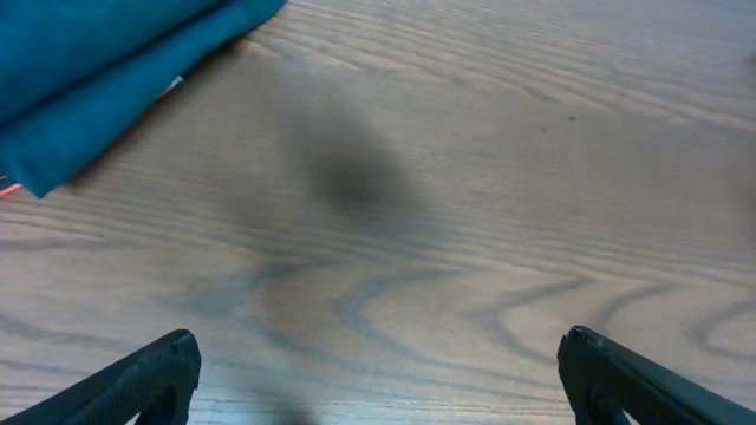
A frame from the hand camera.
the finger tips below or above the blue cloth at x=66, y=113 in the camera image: below
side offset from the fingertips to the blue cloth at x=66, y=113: left by 0.189 metres
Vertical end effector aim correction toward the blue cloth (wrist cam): up
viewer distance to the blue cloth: 0.228 metres
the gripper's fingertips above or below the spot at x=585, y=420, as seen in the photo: above
